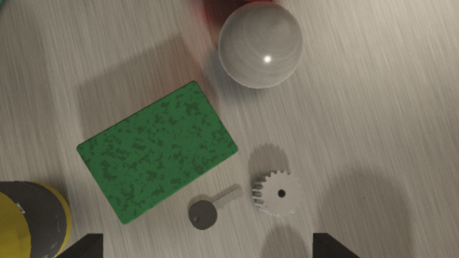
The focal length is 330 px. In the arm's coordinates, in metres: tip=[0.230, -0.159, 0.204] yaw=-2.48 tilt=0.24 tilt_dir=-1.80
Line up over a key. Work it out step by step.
Key: pixel (210, 210)
Spot straight below the gripper: (175, 215)
Gap right in the picture ≈ 0.026 m
Gap up in the picture ≈ 0.005 m
Picture right, in the arm's axes = (cos(yaw), sin(yaw)) = (cos(-2.48), sin(-2.48)) = (-0.789, -0.614)
Picture up, in the arm's axes = (-sin(yaw), cos(yaw)) = (0.614, -0.789)
Move = gap right * picture right + gap up * picture up = 0.026 * (-0.789, -0.614) + 0.005 * (0.614, -0.789) = (-0.017, -0.020) m
Goal = tip + move = (0.230, -0.159) + (-0.017, -0.020) = (0.213, -0.179) m
Distance to move = sqrt((-0.017)^2 + (-0.020)^2) = 0.026 m
Lined up to begin with (within 0.02 m)? 0.026 >= 0.02, so no
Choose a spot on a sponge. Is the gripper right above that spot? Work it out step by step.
Sponge: pixel (156, 151)
Spot straight below the gripper: (175, 215)
Gap right in the picture ≈ -0.016 m
Gap up in the picture ≈ 0.046 m
Picture right, in the arm's axes = (cos(yaw), sin(yaw)) = (cos(-2.48), sin(-2.48)) = (-0.789, -0.614)
Picture up, in the arm's axes = (-sin(yaw), cos(yaw)) = (0.614, -0.789)
Move = gap right * picture right + gap up * picture up = -0.016 * (-0.789, -0.614) + 0.046 * (0.614, -0.789) = (0.041, -0.026) m
Goal = tip + move = (0.230, -0.159) + (0.041, -0.026) = (0.271, -0.185) m
Distance to move = sqrt(0.041^2 + (-0.026)^2) = 0.049 m
Lined up (within 0.02 m)? 0.049 >= 0.02, so no
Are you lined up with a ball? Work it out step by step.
Ball: pixel (261, 45)
Spot straight below the gripper: (175, 215)
Gap right in the picture ≈ 0.049 m
Gap up in the picture ≈ 0.117 m
Picture right, in the arm's axes = (cos(yaw), sin(yaw)) = (cos(-2.48), sin(-2.48)) = (-0.789, -0.614)
Picture up, in the arm's axes = (-sin(yaw), cos(yaw)) = (0.614, -0.789)
Move = gap right * picture right + gap up * picture up = 0.049 * (-0.789, -0.614) + 0.117 * (0.614, -0.789) = (0.033, -0.122) m
Goal = tip + move = (0.230, -0.159) + (0.033, -0.122) = (0.263, -0.281) m
Distance to move = sqrt(0.033^2 + (-0.122)^2) = 0.126 m
Lined up (within 0.02 m)? 0.126 >= 0.02, so no
